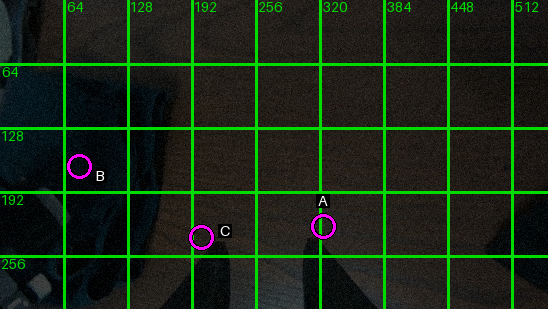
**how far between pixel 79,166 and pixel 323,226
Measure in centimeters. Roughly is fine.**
25

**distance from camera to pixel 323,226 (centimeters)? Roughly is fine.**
29

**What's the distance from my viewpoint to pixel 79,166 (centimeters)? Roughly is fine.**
34

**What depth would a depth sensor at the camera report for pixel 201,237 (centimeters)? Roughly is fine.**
34

